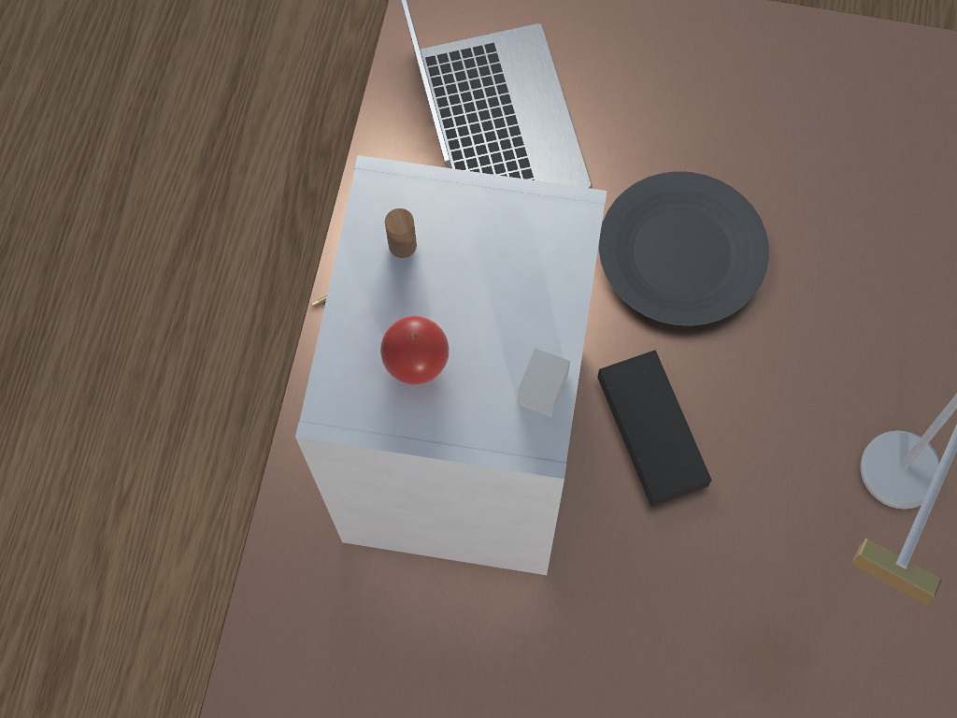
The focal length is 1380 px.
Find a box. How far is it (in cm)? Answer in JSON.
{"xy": [653, 428], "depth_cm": 191.4}
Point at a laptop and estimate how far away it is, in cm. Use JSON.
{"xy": [501, 106], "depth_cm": 212.2}
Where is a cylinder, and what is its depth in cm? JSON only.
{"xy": [401, 233], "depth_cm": 145.9}
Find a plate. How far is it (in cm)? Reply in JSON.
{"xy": [683, 248], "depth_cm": 204.4}
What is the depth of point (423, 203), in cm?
153.7
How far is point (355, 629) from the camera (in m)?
1.855
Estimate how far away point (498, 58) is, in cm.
215.0
